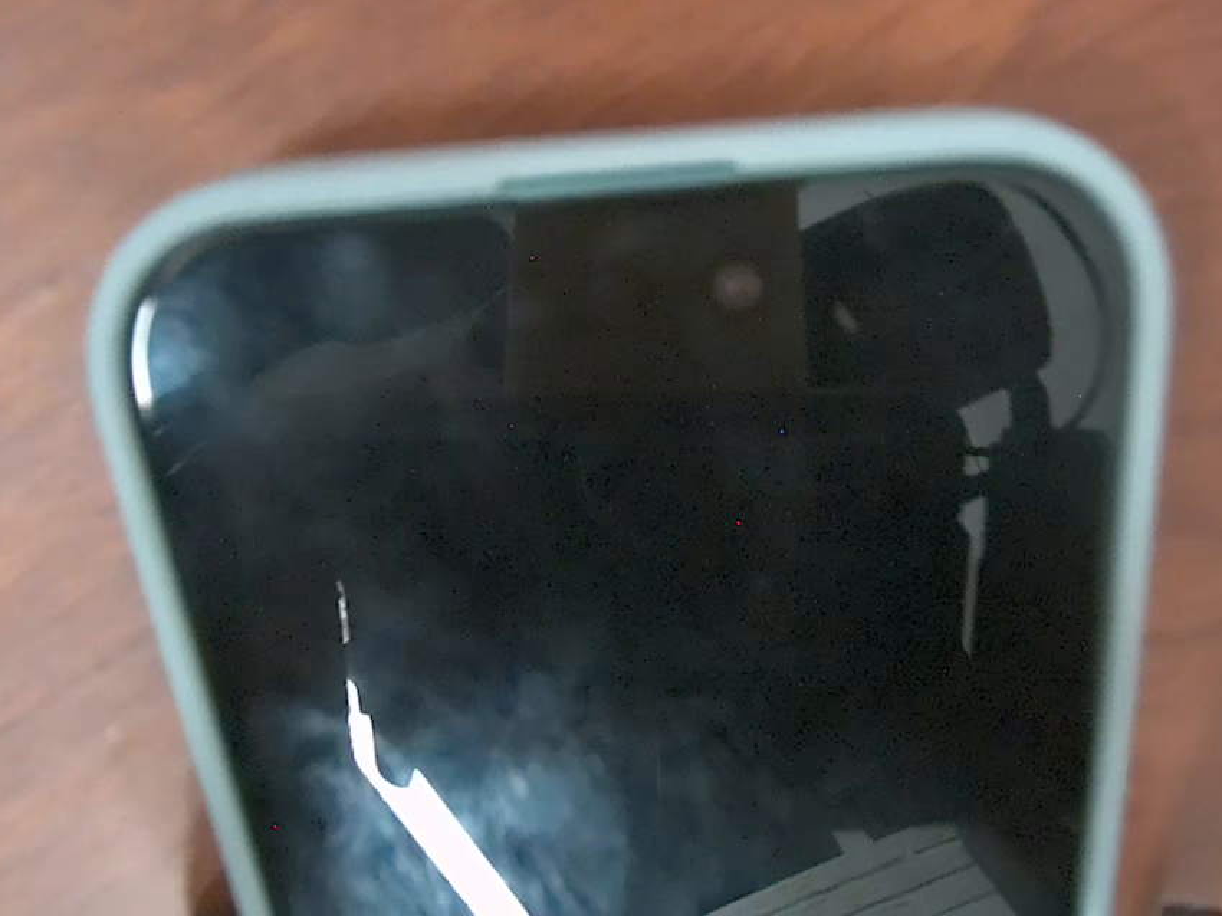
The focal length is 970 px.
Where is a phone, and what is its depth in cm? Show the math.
Position in the image: (633, 462)
Opposite edges: (170, 675), (1135, 675)
Span in pixels = 1135 - 170 = 965 px
Actual span ≈ 8.1 cm
Depth = focal length * actual span / span in pixels = 970 * 8.1 / 965 = 8.1 cm
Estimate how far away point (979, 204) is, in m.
0.070
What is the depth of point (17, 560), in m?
0.082
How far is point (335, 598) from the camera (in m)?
0.077
